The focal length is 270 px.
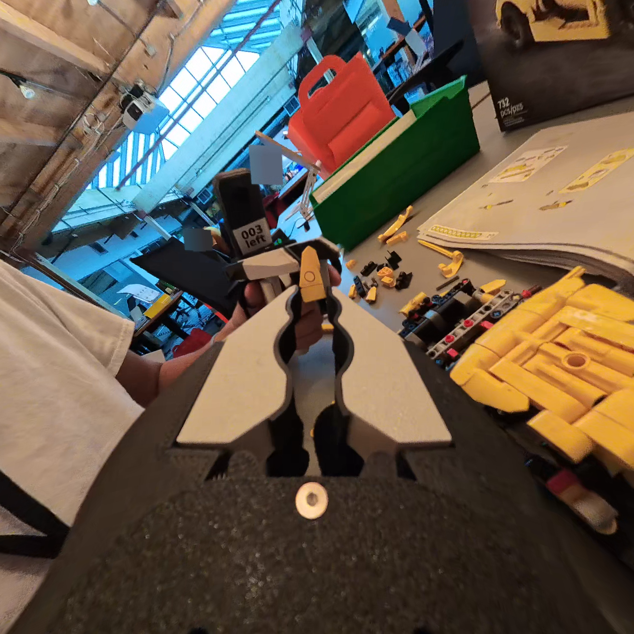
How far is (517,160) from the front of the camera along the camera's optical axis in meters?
0.327

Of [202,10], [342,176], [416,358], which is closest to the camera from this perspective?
[416,358]

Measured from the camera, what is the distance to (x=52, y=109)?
11.876 ft

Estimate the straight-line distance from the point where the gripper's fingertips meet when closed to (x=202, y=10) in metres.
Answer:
5.840

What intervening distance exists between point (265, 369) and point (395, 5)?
5992 mm

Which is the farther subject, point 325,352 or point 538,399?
point 325,352

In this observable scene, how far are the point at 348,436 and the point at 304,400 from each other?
0.219 metres

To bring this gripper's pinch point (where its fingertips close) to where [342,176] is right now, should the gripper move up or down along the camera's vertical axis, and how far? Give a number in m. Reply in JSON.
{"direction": "up", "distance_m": 0.300}

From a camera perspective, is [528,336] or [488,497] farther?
[528,336]

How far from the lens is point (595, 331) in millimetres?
95

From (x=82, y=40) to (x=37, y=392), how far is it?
5236 mm

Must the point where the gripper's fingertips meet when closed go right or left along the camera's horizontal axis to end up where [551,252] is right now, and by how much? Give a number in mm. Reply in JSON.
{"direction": "right", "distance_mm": 162}

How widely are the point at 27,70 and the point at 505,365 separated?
529.9 centimetres

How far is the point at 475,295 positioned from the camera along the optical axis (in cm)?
19.6

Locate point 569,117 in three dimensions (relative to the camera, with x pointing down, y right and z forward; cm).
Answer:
(-24.4, 30.9, 32.6)

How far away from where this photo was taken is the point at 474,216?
306 mm

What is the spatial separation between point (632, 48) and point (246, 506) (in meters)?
0.472

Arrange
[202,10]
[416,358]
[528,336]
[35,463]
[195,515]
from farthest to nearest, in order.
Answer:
[202,10] → [35,463] → [528,336] → [416,358] → [195,515]

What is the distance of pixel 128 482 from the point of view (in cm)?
5.6

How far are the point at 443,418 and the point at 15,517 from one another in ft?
1.006

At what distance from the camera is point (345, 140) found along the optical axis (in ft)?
2.894

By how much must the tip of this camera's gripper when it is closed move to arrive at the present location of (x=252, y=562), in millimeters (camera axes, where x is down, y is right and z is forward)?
(54, -9, -110)

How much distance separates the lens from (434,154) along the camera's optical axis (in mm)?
421

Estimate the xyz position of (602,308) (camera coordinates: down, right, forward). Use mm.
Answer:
(-3, 106, 99)

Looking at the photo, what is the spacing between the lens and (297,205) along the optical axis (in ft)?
4.923

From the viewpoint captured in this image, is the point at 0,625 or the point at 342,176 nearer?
the point at 0,625

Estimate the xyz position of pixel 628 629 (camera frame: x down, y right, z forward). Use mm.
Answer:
(104, 104, 89)
